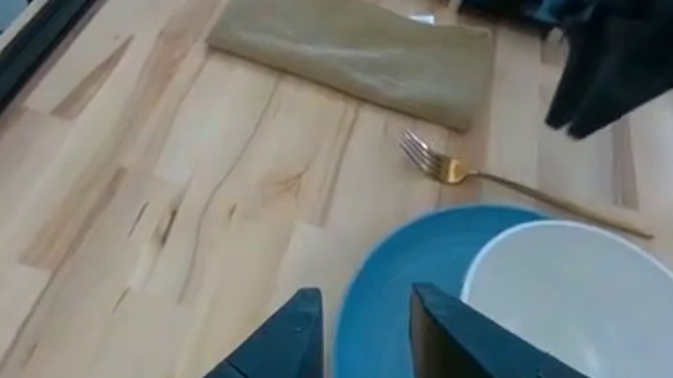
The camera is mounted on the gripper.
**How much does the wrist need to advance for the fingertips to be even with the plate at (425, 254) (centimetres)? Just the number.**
25.6

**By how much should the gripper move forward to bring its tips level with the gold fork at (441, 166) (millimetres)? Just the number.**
349

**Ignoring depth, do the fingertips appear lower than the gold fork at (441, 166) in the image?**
yes

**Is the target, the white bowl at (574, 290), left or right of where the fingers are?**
right

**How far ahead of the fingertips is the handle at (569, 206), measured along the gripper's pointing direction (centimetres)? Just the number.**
33.9

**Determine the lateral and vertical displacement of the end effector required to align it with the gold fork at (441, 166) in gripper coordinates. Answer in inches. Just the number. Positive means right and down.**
+3.7, +2.7

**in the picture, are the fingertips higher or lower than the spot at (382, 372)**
higher

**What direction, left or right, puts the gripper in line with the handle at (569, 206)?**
right

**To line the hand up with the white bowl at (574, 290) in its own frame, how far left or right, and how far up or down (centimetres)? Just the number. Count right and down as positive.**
+14.8, +10.8

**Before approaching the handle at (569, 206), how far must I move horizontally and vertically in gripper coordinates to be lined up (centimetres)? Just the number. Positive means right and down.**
+19.5, +9.9

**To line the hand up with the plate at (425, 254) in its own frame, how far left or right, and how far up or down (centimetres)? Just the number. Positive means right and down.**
+6.6, +10.4

